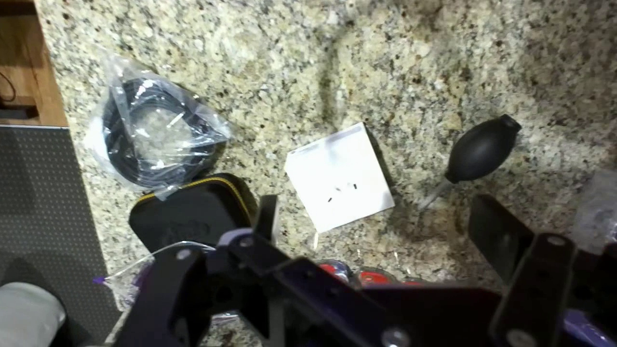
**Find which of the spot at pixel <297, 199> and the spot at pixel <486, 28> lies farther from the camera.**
the spot at pixel <297, 199>

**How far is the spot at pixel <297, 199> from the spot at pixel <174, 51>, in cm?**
~23.0 cm

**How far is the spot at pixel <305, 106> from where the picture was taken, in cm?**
~41.9 cm

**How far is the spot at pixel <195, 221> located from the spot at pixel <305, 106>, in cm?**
~19.2 cm

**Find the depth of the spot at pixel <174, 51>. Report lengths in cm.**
~39.6 cm

